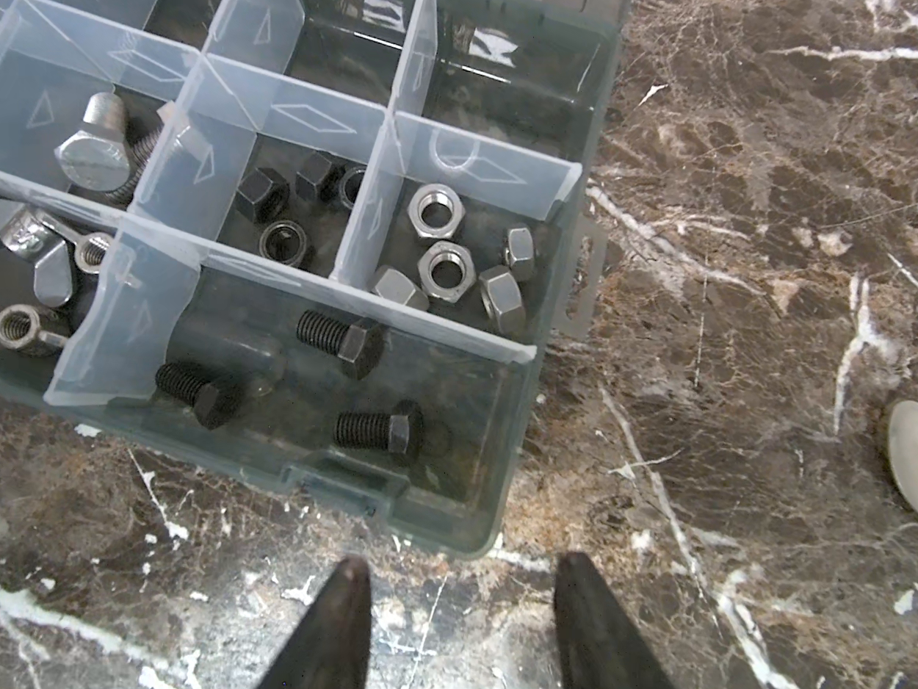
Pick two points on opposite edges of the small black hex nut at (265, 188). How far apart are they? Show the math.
Physical span ≈ 2.2 cm
Opposite edges: (247, 217), (277, 171)
Span in pixels = √((277 − 247)² + (217 − 171)²) = 55 px
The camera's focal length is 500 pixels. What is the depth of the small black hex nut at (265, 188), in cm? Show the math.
Distance = focal length × physical span / span in pixels = 500 × 2.2 / 55 = 20.0 cm
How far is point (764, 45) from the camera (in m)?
0.26
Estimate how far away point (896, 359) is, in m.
0.23
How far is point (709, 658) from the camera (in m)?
0.20
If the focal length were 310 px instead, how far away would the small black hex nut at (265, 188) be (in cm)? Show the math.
Distance = focal length × physical span / span in pixels = 310 × 2.2 / 55 = 12.4 cm
